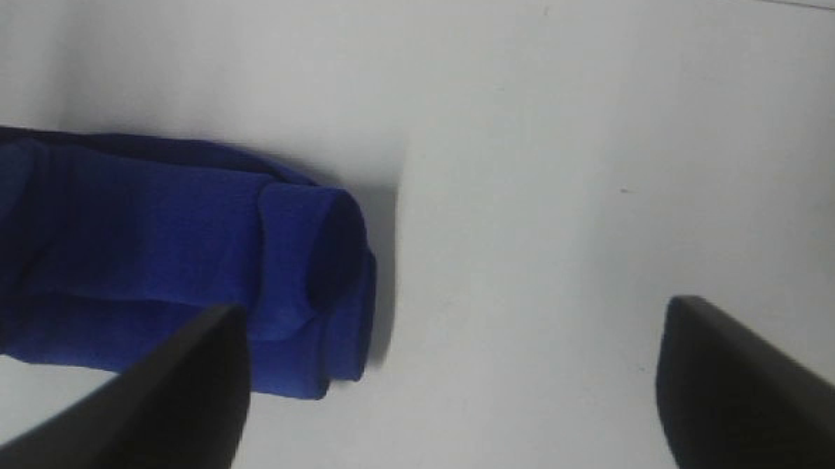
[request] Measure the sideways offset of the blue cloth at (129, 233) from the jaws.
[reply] Roughly 4.5 in left for the blue cloth at (129, 233).
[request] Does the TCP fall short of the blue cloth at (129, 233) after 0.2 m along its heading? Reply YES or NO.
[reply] NO
